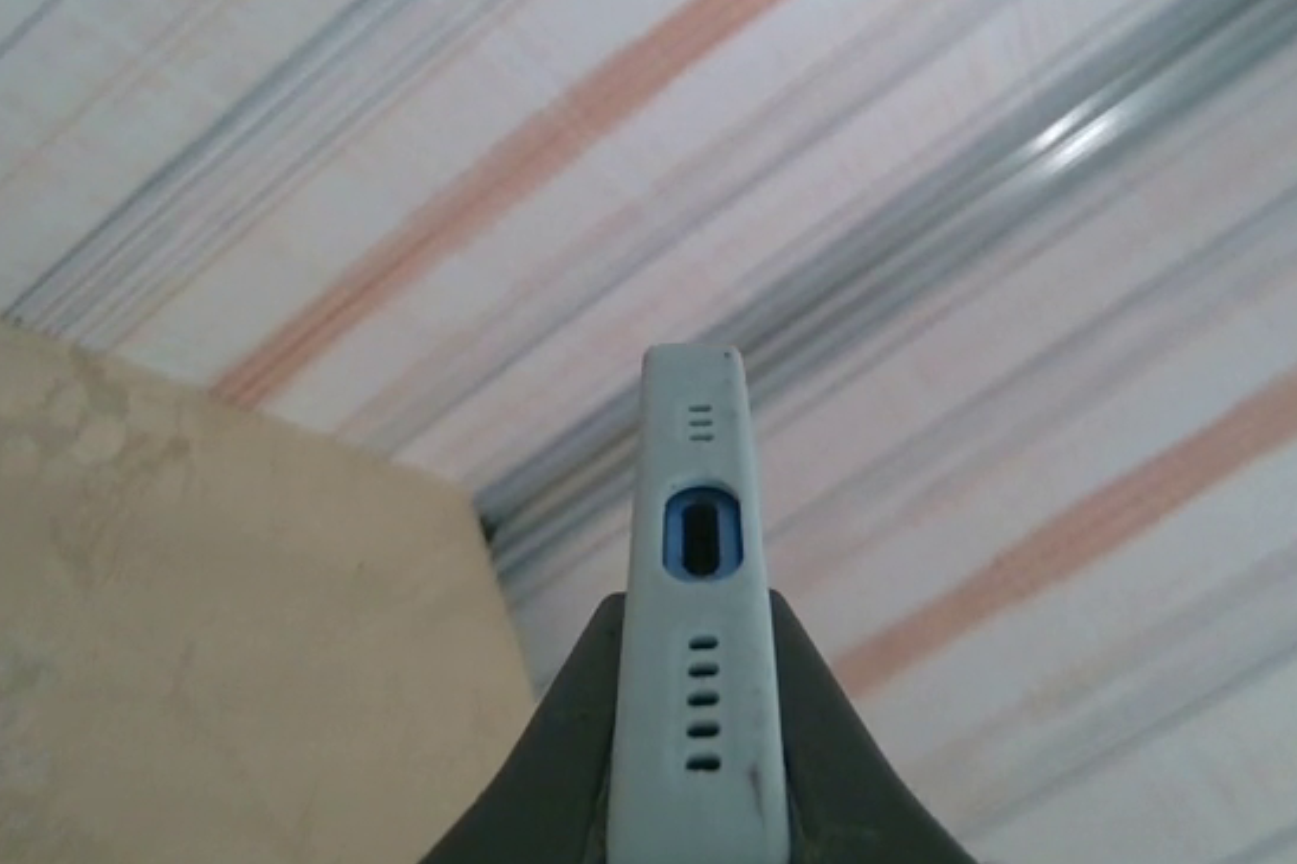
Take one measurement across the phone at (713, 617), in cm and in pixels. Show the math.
Real size ~ 1.2 cm
Edge pixels: (626, 617), (770, 617)
Size in pixels = 770 - 626 = 144 px
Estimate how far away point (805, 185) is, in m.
0.668
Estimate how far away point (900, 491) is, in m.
0.689
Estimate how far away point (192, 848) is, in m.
0.391
